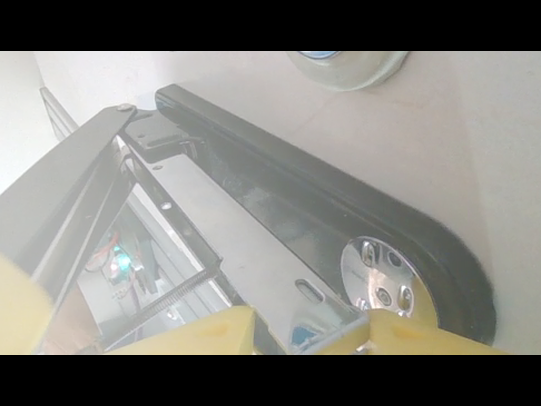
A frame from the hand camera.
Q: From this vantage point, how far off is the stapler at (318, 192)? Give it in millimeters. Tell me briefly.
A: Estimated at 100 millimeters.
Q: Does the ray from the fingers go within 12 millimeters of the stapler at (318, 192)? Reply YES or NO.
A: NO
